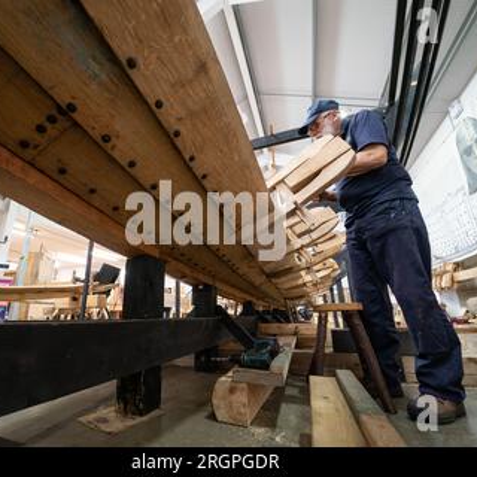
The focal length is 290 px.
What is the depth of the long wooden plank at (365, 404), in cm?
100.7
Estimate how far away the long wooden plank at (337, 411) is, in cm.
101.0
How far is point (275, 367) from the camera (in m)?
1.322
